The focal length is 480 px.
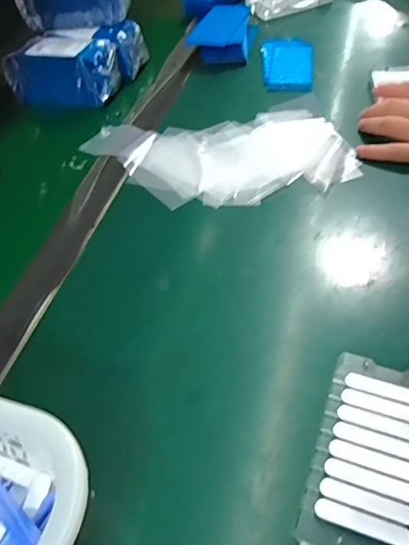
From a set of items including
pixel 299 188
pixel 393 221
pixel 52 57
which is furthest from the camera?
pixel 52 57

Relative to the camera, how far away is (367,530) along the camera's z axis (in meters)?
0.26

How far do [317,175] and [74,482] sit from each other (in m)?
0.35

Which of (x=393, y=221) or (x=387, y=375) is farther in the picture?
(x=393, y=221)

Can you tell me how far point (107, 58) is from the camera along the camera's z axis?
0.58m

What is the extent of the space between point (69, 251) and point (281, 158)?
0.23 meters

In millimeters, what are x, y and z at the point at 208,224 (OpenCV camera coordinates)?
(4, -44, 437)

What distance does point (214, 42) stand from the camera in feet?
2.02

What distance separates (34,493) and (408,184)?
398mm

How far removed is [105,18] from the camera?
601 mm

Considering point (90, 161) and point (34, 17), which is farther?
point (34, 17)

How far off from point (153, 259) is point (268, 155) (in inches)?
6.90

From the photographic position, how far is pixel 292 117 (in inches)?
20.75

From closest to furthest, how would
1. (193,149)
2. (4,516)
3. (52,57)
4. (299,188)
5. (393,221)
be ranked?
(4,516) → (393,221) → (299,188) → (193,149) → (52,57)

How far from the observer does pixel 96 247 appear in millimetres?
430

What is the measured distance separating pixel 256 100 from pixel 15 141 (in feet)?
0.96

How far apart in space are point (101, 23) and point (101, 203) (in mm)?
279

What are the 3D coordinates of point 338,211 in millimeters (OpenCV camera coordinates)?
(123, -56, 435)

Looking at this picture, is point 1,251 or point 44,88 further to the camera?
point 44,88

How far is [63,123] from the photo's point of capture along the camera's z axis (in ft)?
1.98

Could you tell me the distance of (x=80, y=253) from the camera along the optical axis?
1.409ft

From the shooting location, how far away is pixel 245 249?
411 mm

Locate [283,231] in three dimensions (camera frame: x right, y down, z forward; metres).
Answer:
(0.070, -0.036, 0.425)
